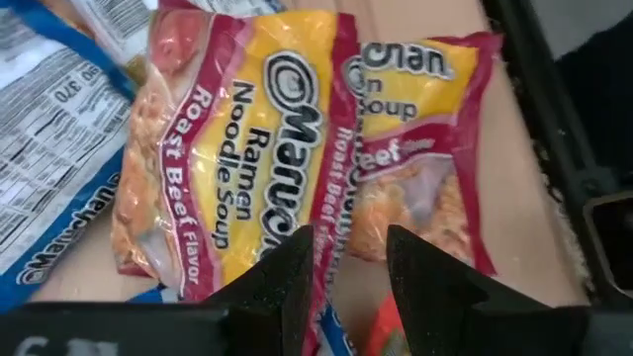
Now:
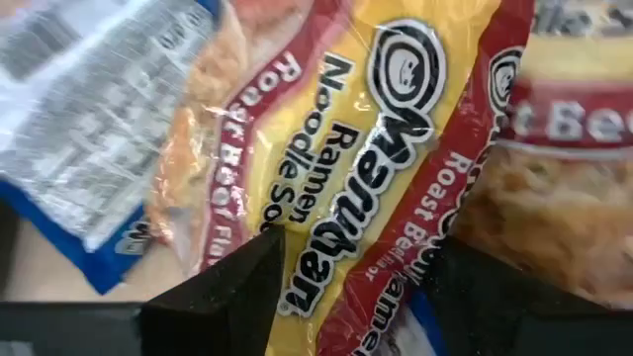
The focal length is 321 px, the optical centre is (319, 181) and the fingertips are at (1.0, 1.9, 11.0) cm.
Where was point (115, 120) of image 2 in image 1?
[13, 167]
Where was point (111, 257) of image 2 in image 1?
[8, 288]
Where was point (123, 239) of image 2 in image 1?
[24, 270]
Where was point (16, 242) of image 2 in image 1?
out of view
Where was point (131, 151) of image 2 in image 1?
[28, 193]
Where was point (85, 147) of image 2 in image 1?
out of view
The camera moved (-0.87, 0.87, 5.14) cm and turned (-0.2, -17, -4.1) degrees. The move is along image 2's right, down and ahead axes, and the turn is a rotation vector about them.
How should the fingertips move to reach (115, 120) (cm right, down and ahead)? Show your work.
In image 1: (13, 167)
Lens distortion: small
Without the rotation = (13, 167) rotated by (0.2, 17, 4.1) degrees = (159, 154)
Parallax in x = 159 - 115 = 44 px
Pixels from centre = 159 - 319 = -160 px
Depth = (focal length * move right - pixels from centre * move ahead) / parallax = (321 * (-0.87) - (-160) * 5.14) / 44 = (-279.27 - (-822.4)) / 44 = 543.13 / 44 = 12.3 cm
Right of the camera = (x - centre x) * depth / focal length = (115 - 319) * 12.3 / 321 = -7.8 cm
Down from the camera = (y - centre y) * depth / focal length = (120 - 181) * 12.3 / 321 = -2.3 cm
Offset = (right, down, depth) - fingertips = (-7.8, -2.3, 12.3) - (1.0, 1.9, 11.0) = (-8.8, -4.2, 1.3) cm
Between the fingers? no
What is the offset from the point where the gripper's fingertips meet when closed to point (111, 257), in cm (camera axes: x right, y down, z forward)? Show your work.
In image 1: (8, 288)
Lens distortion: small
Without the rotation = (8, 288) rotated by (0.2, 17, 4.1) degrees = (150, 251)
Parallax in x = 150 - 111 = 39 px
Pixels from centre = 150 - 319 = -169 px
Depth = (focal length * move right - pixels from centre * move ahead) / parallax = (321 * (-0.87) - (-169) * 5.14) / 39 = (-279.27 - (-868.66)) / 39 = 589.39 / 39 = 15.1 cm
Right of the camera = (x - centre x) * depth / focal length = (111 - 319) * 15.1 / 321 = -9.8 cm
Down from the camera = (y - centre y) * depth / focal length = (257 - 181) * 15.1 / 321 = 3.6 cm
Offset = (right, down, depth) - fingertips = (-9.8, 3.6, 15.1) - (1.0, 1.9, 11.0) = (-10.8, 1.7, 4.1) cm
Between the fingers? no
